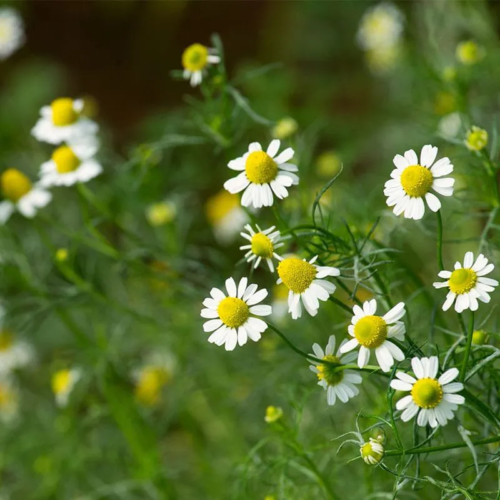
Question: I need the width of the white daisy flower @ <262, 174>. Give it in m. Reply in plain English.
Answer: Just about 0.021 metres.

Question: How wide must the gripper open to fit around the flower head @ <418, 182>, in m? Reply in plain English.
Answer: I'd estimate 0.020 metres.

Question: If I'm looking through this camera, how far away is the yellow disc floret @ <296, 274>, in m? Reply in plain English.
Answer: That's 0.300 metres.

